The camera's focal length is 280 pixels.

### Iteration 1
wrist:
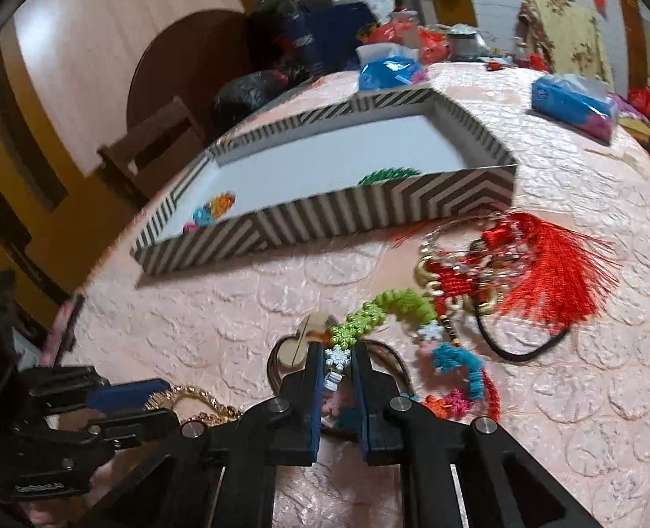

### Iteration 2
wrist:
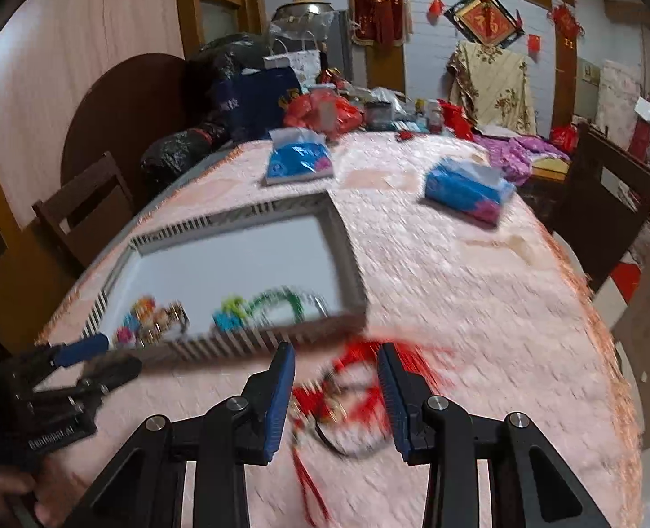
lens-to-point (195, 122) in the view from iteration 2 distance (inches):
48.1
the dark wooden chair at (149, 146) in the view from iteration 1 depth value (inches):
28.5
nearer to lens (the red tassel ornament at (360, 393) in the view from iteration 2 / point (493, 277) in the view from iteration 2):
red tassel ornament at (360, 393) in the view from iteration 2
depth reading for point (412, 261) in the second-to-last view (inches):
6.2
